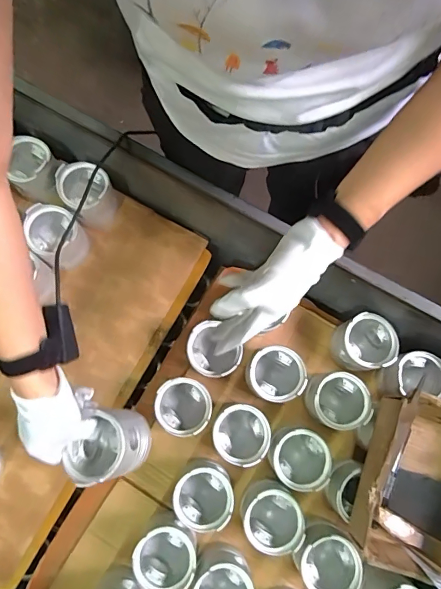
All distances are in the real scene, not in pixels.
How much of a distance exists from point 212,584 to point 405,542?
284 millimetres

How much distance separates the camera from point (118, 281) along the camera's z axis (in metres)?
0.737

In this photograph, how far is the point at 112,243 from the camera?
74.5 cm

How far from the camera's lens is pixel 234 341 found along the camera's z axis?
0.468 m

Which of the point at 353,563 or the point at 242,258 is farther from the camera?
the point at 242,258

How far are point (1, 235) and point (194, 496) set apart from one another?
0.478 meters

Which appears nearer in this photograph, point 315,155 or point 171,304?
point 315,155

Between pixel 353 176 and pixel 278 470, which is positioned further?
pixel 278 470

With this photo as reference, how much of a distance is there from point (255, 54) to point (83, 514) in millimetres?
675

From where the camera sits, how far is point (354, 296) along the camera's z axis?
64.5 cm

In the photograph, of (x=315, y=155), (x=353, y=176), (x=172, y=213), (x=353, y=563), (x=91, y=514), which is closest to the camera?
(x=353, y=176)

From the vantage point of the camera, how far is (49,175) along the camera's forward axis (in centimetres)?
69.1

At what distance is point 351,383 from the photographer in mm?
629

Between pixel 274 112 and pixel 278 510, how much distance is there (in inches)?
21.79

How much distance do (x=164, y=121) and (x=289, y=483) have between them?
542 mm

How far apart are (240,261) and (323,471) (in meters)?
0.387

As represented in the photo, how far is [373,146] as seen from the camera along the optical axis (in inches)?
15.76

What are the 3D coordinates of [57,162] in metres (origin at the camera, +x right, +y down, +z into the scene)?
(-0.276, -0.224, 0.696)

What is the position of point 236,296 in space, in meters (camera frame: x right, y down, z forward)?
(0.016, 0.003, 0.425)

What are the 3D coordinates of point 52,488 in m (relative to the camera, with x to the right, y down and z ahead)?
(-0.264, 0.305, 0.646)

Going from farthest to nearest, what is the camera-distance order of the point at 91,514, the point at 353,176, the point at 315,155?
the point at 91,514, the point at 315,155, the point at 353,176

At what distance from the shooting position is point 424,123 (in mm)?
359

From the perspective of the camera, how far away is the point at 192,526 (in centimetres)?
57.9
